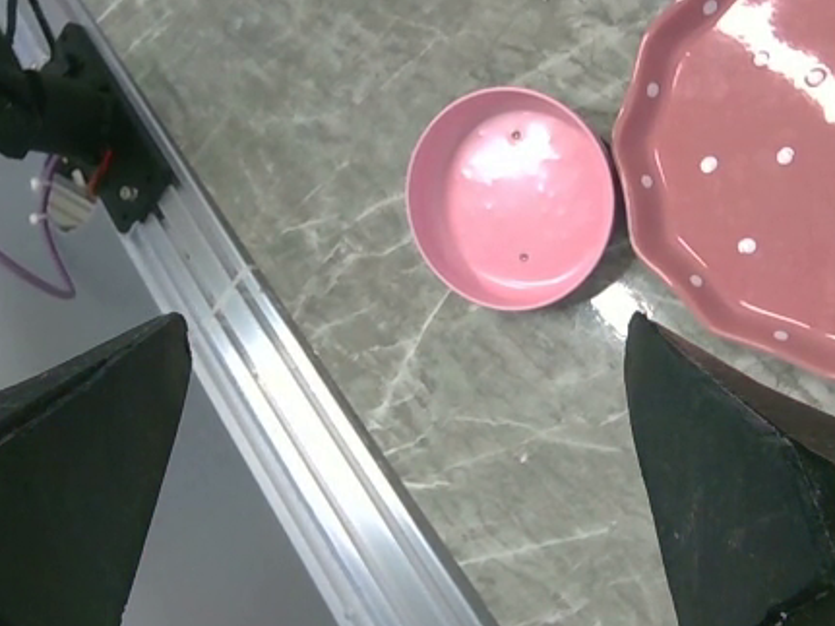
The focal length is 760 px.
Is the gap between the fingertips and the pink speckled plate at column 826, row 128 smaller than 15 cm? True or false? false
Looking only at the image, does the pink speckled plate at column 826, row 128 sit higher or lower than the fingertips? higher
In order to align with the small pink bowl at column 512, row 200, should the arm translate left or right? right
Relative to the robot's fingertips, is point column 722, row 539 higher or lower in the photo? lower
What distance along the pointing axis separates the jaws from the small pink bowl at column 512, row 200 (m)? 0.193 m
